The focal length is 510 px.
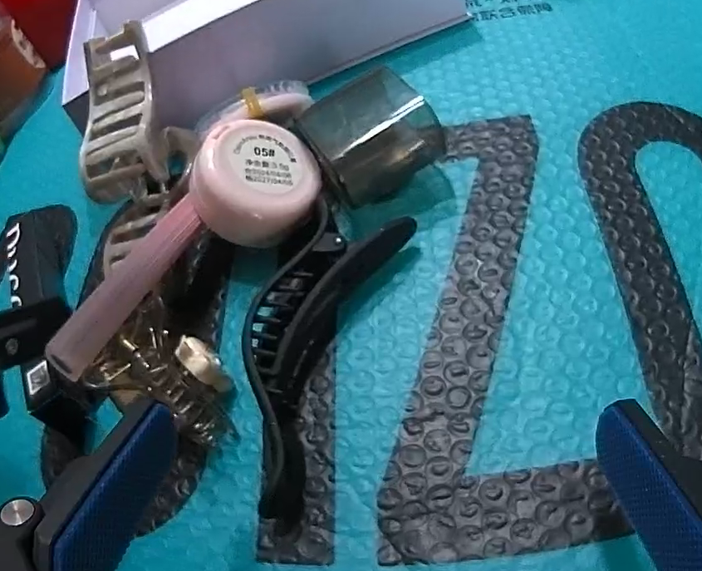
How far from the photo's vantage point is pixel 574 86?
21.1 cm

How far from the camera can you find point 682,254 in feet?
0.511

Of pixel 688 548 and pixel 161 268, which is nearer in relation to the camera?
pixel 688 548

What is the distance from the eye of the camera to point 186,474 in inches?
6.29

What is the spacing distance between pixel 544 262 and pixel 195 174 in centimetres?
12.9

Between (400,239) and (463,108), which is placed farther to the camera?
(463,108)

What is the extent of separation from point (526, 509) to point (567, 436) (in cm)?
2.5

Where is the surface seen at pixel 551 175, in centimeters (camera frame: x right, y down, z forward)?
(7.9, -4.3, 18.8)

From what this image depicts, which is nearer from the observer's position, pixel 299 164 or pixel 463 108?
pixel 299 164

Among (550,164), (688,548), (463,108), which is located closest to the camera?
(688,548)

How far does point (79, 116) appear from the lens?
0.214 m

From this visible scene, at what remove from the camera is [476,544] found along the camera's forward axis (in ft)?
0.416

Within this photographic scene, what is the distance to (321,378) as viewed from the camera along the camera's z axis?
16.7 cm

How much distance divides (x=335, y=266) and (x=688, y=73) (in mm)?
203

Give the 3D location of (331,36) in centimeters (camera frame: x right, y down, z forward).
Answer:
(-1.1, -12.6, 23.9)

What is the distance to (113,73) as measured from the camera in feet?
0.629

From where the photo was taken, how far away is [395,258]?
7.30 inches

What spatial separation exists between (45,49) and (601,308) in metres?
0.464

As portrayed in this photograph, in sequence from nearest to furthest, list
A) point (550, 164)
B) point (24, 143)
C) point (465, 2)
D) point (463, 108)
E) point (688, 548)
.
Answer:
point (688, 548) → point (550, 164) → point (463, 108) → point (465, 2) → point (24, 143)

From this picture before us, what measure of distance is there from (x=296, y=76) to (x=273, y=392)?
17.0cm

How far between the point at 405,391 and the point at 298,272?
52 millimetres

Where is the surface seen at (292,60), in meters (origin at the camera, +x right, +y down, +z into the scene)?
(-0.031, -0.113, 0.240)

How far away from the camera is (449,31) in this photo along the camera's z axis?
0.256 metres
